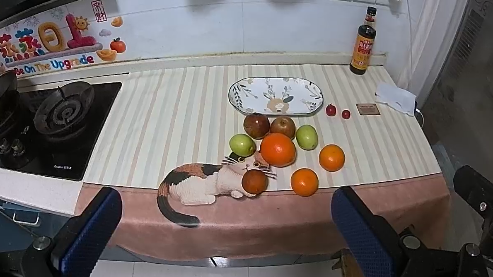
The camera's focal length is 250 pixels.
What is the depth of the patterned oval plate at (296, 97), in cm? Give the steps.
Actual size ~ 27.8 cm
Edges: (228, 95), (322, 97)
Size in pixels = sqrt((322 - 228)**2 + (97 - 95)**2) = 94 px
Depth = focal length * actual size / size in pixels = 250 * 27.8 / 94 = 73.9 cm
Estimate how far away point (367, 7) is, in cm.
68.3
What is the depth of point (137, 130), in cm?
69.0
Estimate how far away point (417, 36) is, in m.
0.628
